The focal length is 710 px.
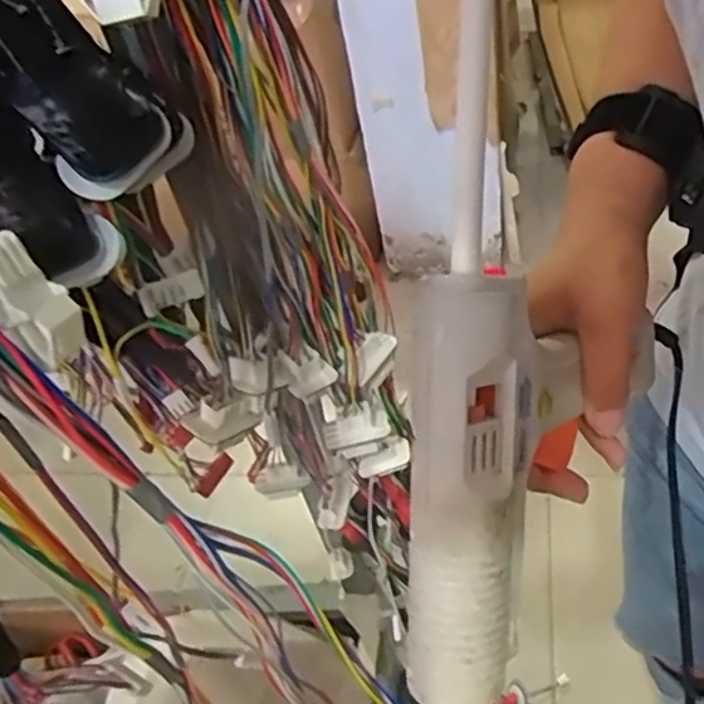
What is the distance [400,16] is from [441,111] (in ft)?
0.56

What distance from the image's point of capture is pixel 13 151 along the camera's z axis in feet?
0.94

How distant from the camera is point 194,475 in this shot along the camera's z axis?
0.49m

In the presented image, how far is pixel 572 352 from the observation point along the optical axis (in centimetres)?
30.0

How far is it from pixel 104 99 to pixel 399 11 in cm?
110.6

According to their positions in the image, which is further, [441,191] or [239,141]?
[441,191]

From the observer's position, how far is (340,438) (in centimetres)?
47.1

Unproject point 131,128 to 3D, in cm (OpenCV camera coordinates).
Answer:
(-7.8, -8.2, 28.0)

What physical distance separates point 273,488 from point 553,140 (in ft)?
5.63

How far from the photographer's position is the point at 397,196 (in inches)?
57.18

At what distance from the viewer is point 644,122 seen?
0.32 metres

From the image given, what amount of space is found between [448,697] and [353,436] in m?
0.22

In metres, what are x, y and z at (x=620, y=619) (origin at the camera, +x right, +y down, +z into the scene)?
(0.236, 0.235, 0.593)

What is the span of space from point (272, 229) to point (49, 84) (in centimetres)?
14.5

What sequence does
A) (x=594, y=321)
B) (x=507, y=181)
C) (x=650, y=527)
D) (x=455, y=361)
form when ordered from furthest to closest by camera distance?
(x=507, y=181) > (x=650, y=527) > (x=594, y=321) > (x=455, y=361)

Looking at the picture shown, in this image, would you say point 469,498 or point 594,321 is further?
point 594,321

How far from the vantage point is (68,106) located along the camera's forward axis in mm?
269

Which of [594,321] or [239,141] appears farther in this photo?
[239,141]

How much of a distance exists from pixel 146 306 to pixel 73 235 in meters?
0.07

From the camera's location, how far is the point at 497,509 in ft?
0.86

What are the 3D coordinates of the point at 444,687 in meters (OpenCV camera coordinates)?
(0.036, 0.128, 0.268)

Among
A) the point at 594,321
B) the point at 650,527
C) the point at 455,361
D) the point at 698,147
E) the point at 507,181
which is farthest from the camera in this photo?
the point at 507,181

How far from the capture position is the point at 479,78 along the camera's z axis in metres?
0.26
